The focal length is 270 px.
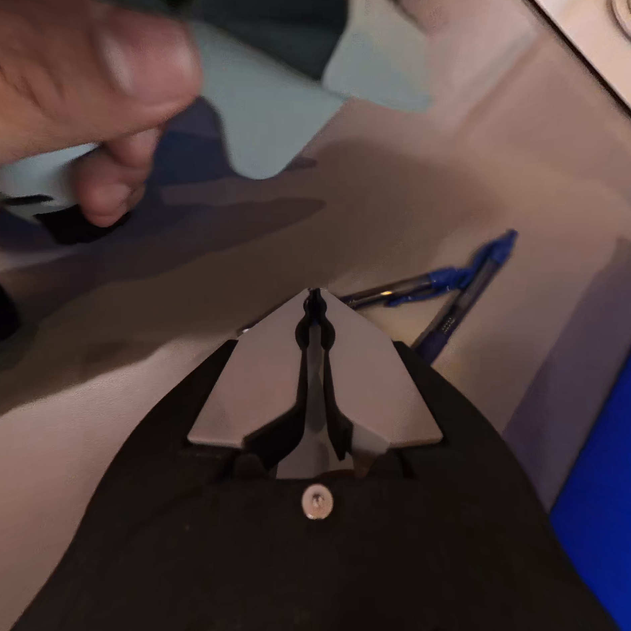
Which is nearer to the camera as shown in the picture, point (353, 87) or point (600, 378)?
point (353, 87)

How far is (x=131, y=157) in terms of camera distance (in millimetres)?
91

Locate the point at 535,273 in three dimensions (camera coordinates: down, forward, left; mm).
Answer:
(-28, 177, -145)

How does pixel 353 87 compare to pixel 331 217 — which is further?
pixel 331 217

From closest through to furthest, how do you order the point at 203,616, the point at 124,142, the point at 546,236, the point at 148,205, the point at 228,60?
the point at 203,616 → the point at 228,60 → the point at 124,142 → the point at 148,205 → the point at 546,236

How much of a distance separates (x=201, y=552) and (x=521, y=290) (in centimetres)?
20.7

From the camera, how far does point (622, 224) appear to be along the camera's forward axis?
189 mm

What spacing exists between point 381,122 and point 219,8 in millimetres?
175

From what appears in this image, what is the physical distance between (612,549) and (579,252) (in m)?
0.166

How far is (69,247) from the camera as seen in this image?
152 millimetres

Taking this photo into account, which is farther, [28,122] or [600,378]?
[600,378]

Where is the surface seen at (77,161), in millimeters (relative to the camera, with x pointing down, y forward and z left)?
(-53, 92, 81)

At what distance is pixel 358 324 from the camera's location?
10.5 centimetres

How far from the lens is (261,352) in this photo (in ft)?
0.296

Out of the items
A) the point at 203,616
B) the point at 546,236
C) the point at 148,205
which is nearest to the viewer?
the point at 203,616

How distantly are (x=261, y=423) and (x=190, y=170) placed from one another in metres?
0.166

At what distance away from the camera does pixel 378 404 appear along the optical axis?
0.073m

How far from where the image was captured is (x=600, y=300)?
17.7cm

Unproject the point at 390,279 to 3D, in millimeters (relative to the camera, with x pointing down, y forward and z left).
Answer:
(-22, 167, -47)

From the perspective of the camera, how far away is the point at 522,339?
0.551 feet

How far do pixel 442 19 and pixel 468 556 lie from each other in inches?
12.58

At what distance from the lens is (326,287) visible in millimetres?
162

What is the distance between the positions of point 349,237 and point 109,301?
0.469 feet
